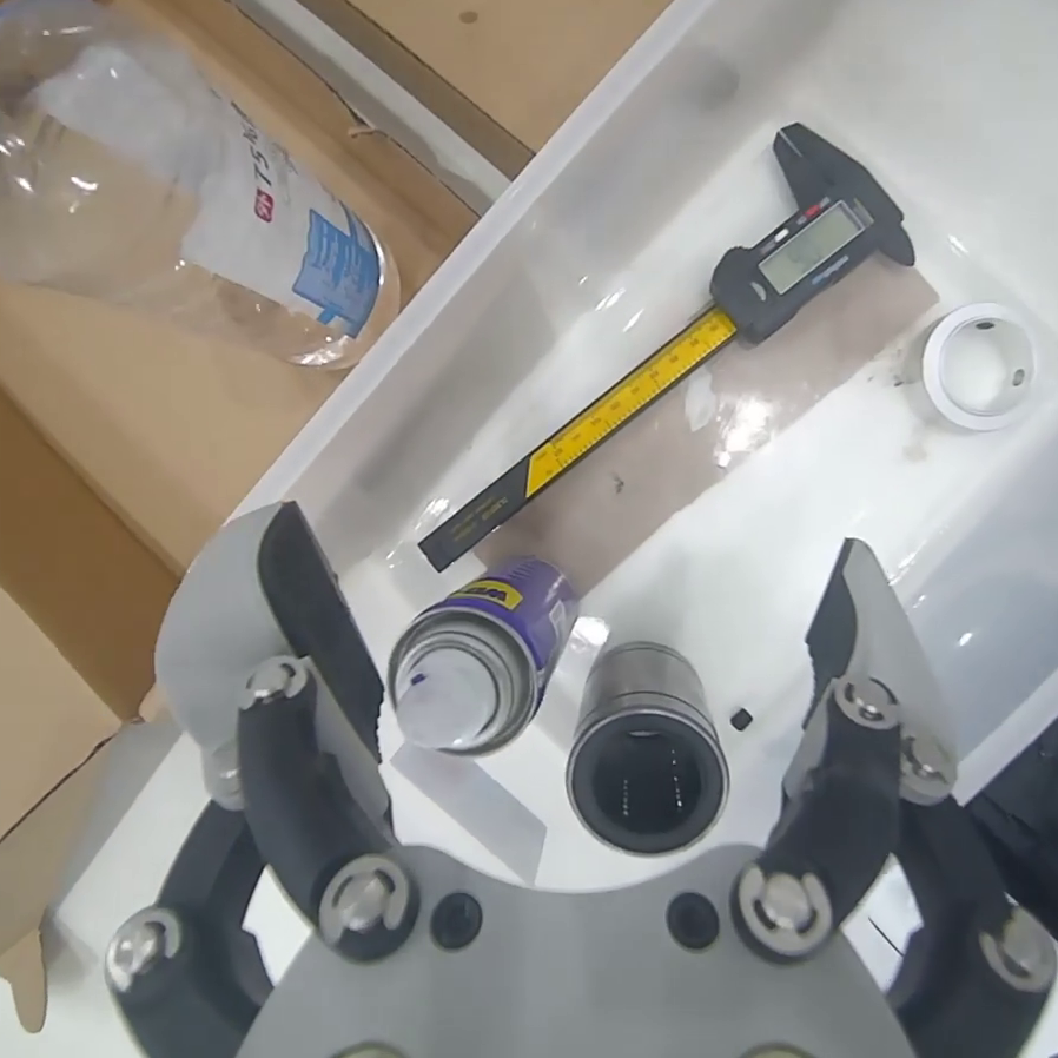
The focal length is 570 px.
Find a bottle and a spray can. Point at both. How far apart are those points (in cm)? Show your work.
Bottle: at (85, 158), depth ≈ 11.5 cm
Spray can: at (468, 672), depth ≈ 14.4 cm
Offset across the image ≈ 14.3 cm
Depth offset = 14.4 - 11.5 = 2.9 cm
Total distance = √(offset across the image² + depth offset²) = √(14.3² + 2.9²) = 14.6 cm
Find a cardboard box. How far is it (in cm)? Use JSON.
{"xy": [38, 456], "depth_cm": 25.3}
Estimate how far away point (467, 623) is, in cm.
15.2
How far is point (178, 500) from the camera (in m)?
0.259
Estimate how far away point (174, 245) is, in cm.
13.5
